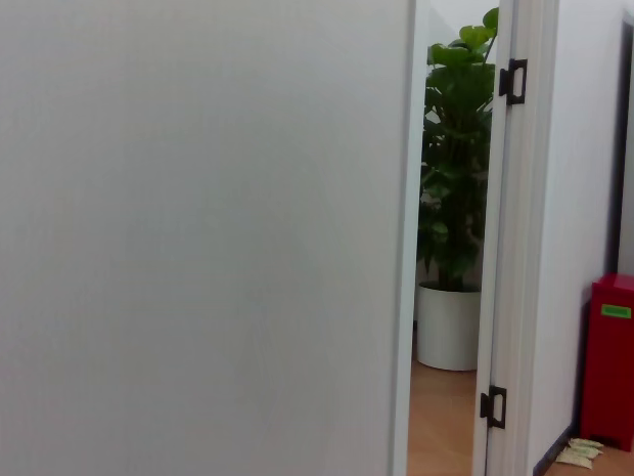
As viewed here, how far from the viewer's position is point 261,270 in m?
0.738

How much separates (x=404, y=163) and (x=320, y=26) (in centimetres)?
28.5

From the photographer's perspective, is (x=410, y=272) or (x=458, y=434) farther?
(x=458, y=434)

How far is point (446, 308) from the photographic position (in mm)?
2697

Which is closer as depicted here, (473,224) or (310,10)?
(310,10)

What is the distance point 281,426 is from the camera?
802 millimetres

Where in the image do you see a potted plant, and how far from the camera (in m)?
[454,198], 2.623 m

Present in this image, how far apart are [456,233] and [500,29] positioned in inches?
44.60

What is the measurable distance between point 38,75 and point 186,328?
0.285 metres

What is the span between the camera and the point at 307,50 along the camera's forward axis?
762mm

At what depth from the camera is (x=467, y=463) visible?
1979mm

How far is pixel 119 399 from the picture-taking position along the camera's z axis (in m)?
0.597

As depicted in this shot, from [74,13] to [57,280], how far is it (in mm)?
223

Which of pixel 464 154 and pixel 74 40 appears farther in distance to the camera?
pixel 464 154

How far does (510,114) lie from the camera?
1658 millimetres

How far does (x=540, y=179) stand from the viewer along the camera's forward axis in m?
1.631

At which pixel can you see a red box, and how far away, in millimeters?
[614, 361], 2131 millimeters

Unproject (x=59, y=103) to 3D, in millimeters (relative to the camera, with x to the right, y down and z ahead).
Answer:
(-212, -111, 518)

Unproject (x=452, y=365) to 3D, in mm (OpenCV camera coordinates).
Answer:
(597, 564, 2733)
